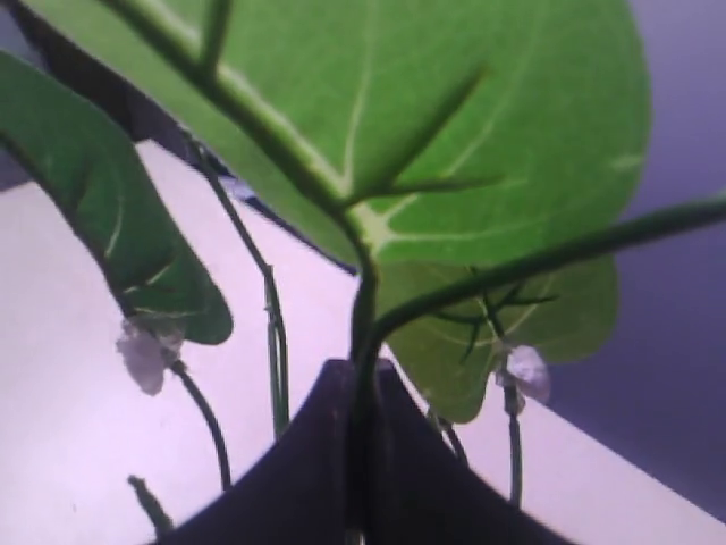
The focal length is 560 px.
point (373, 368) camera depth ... 10.9 centimeters
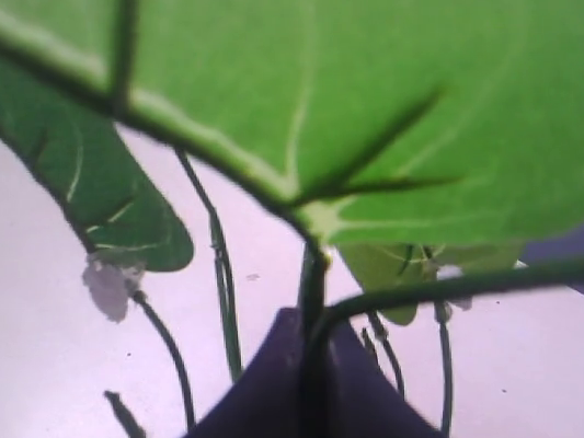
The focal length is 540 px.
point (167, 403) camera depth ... 33.6 centimeters
